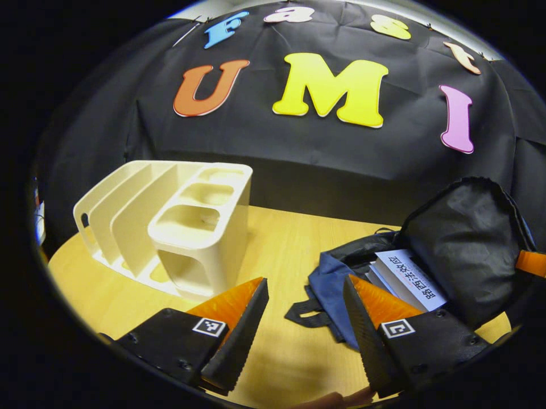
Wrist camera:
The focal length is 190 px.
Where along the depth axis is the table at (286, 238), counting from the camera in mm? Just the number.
422
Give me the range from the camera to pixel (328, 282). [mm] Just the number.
259
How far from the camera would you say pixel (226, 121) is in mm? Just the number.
532
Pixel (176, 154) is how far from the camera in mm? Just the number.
599
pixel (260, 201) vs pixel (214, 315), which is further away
pixel (260, 201)
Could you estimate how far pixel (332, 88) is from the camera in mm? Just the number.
420
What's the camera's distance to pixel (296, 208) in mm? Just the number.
581
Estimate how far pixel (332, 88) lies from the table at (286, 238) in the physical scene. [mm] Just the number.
515
